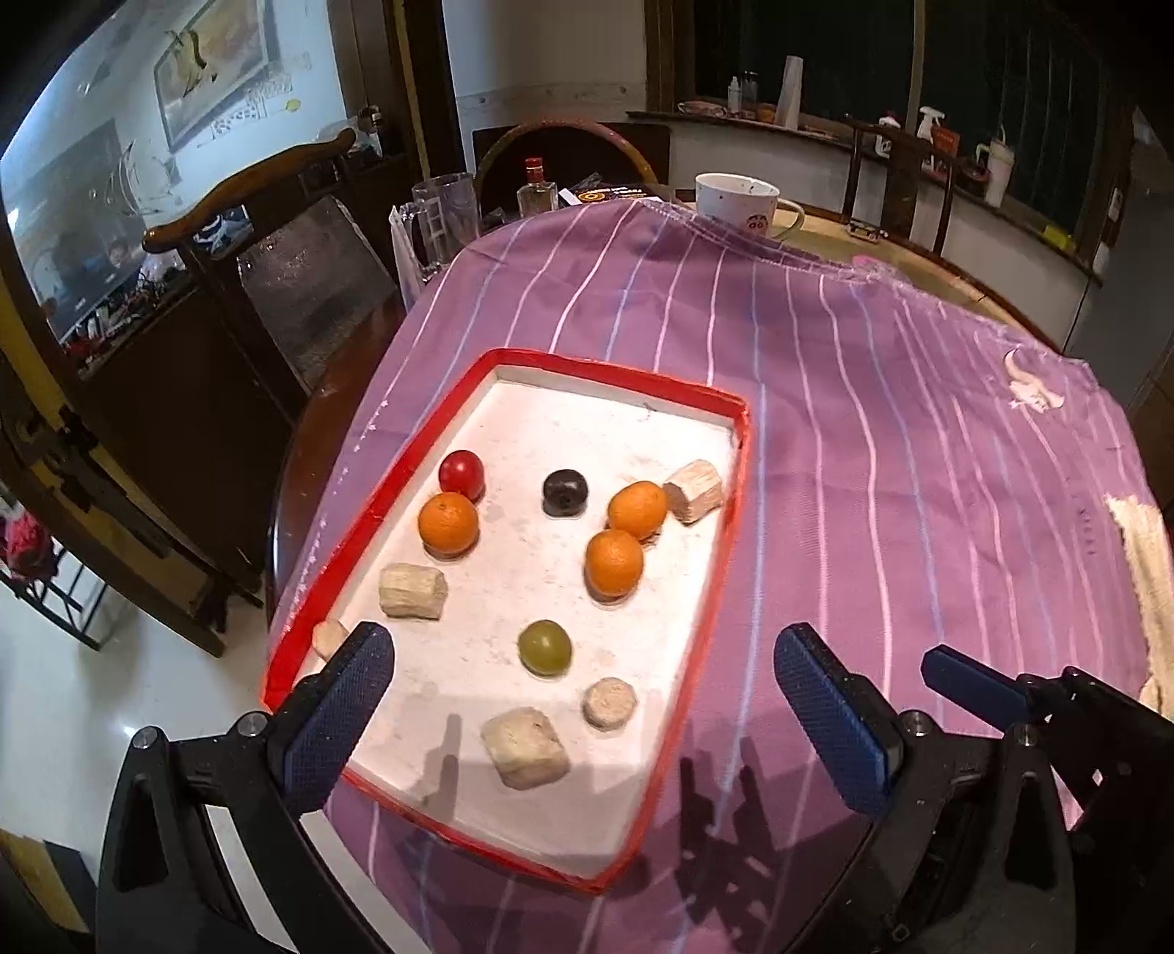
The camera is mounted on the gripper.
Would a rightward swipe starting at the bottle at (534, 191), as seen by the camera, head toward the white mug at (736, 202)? yes
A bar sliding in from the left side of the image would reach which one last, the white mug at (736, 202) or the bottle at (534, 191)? the white mug
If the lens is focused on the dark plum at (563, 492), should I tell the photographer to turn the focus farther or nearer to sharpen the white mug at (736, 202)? farther
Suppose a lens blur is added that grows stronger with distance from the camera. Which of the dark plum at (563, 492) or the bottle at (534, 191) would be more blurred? the bottle
